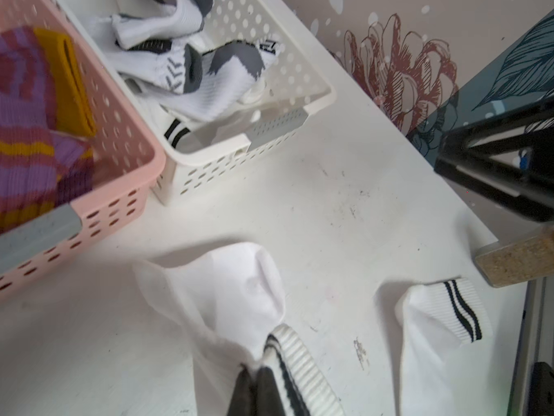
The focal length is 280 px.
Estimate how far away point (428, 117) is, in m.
0.512
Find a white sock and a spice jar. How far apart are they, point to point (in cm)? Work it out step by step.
White sock: at (229, 298), depth ≈ 24.3 cm
Spice jar: at (532, 260), depth ≈ 35.3 cm
Difference in the image plane ≈ 38.0 cm
Depth difference = 35.3 - 24.3 = 11.0 cm
Distance = √(difference in the image plane² + depth difference²) = √(38.0² + 11.0²) = 39.6 cm
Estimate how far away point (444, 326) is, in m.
0.302
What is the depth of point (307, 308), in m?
0.272
